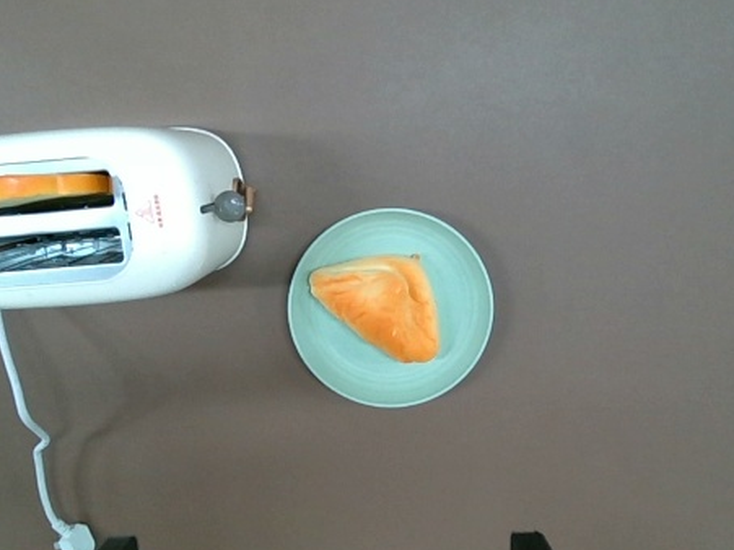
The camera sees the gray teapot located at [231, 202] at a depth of 48.4 centimetres.
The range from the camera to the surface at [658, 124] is 59.0 centimetres.
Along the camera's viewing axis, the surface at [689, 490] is 65.6 centimetres out.
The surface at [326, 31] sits 58.5 centimetres from the camera.
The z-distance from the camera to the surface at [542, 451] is 65.2 centimetres.
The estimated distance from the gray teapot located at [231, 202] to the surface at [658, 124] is 39.9 centimetres.
